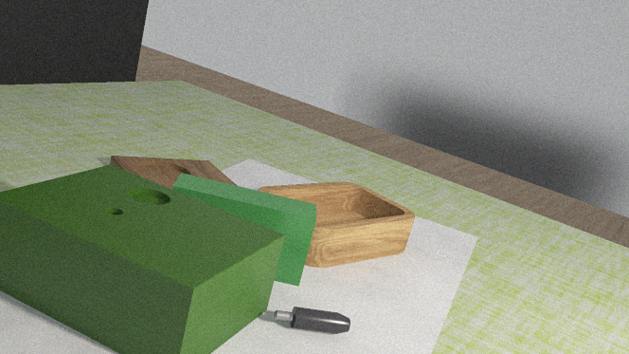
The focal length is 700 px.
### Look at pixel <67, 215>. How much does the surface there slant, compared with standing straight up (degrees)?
90

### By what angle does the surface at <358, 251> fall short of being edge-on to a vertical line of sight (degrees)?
0

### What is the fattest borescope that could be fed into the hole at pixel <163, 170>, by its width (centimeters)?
4.6

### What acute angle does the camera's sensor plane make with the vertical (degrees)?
16

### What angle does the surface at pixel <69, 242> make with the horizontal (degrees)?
90

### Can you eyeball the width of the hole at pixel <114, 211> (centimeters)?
1.0

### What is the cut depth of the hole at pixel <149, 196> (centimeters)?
0.4

